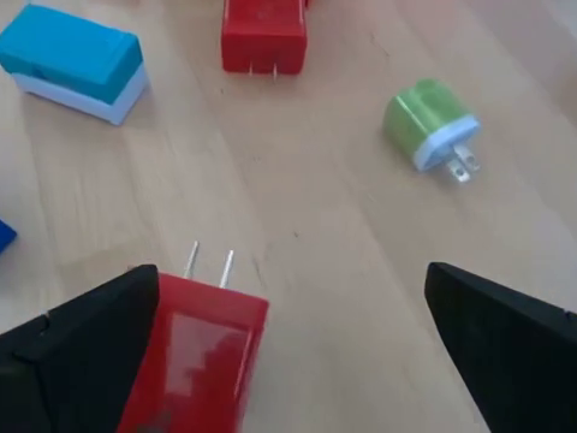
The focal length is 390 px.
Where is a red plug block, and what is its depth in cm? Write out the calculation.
Pixel: (263, 23)
Edges: (221, 37), (305, 37)
Apparent size = 305 − 221 = 84 px
Physical size ≈ 4.4 cm
Depth = focal length × physical size / apparent size = 390 × 4.4 / 84 = 20.4 cm
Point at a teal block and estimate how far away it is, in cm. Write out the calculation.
Pixel: (54, 47)
Edges: (3, 32), (134, 72)
Apparent size = √((134 − 3)² + (72 − 32)²) = 137 px
Physical size ≈ 6.4 cm
Depth = focal length × physical size / apparent size = 390 × 6.4 / 137 = 18.2 cm
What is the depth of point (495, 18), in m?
0.252
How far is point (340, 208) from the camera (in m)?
0.191
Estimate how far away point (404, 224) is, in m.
0.189
